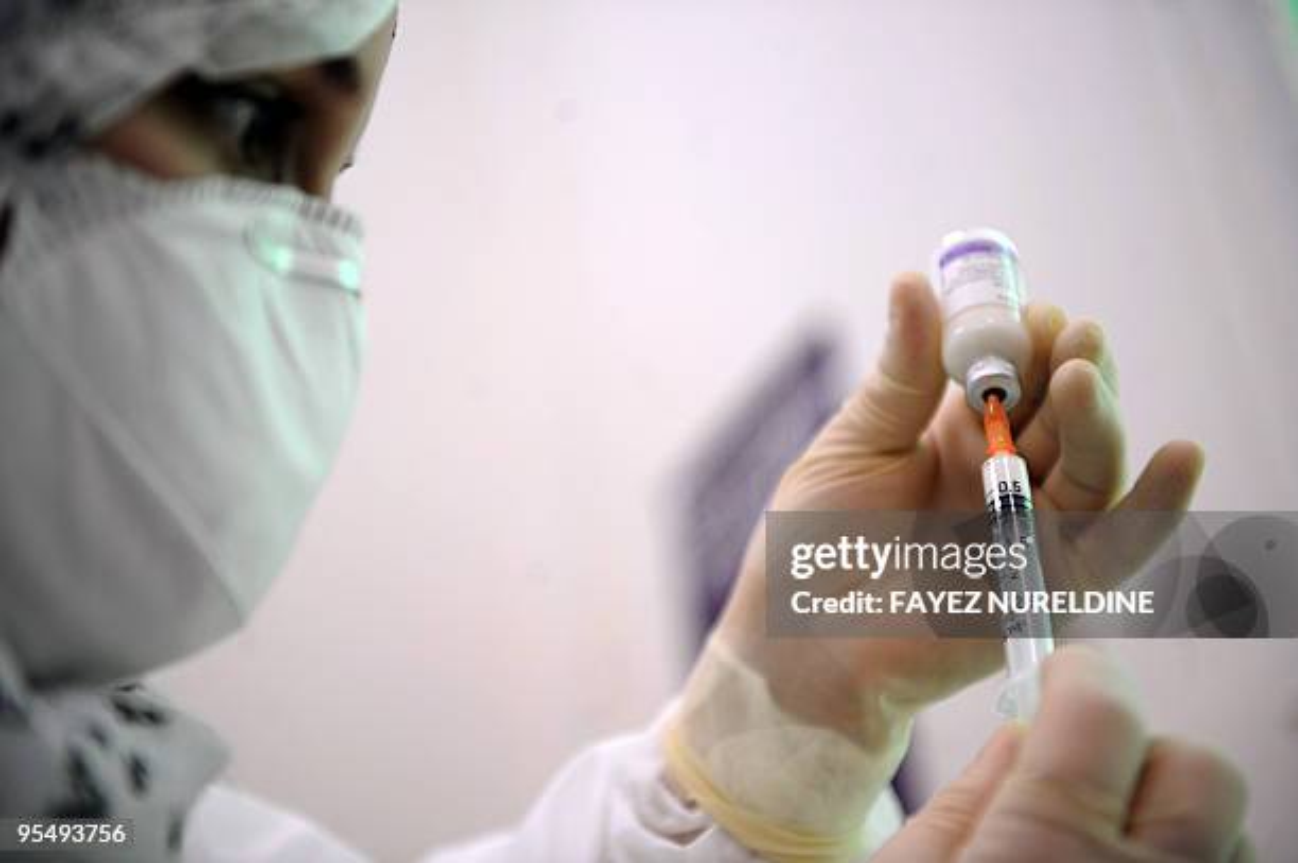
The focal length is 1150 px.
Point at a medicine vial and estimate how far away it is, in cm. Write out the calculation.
Position in the image: (983, 314)
Endpoints: (972, 230), (980, 414)
Size in pixels = √((980 - 972)² + (414 - 230)²) = 184 px
Actual size ≈ 5.7 cm
Distance = focal length × actual size / size in pixels = 1150 × 5.7 / 184 = 35.6 cm
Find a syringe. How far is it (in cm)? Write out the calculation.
Position in the image: (1012, 579)
Endpoints: (995, 393), (1029, 715)
Size in pixels = √((1029 - 995)² + (715 - 393)²) = 324 px
Actual size ≈ 9.2 cm
Distance = focal length × actual size / size in pixels = 1150 × 9.2 / 324 = 32.7 cm
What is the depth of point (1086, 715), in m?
0.25
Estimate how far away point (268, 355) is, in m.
0.31
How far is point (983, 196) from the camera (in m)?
0.52
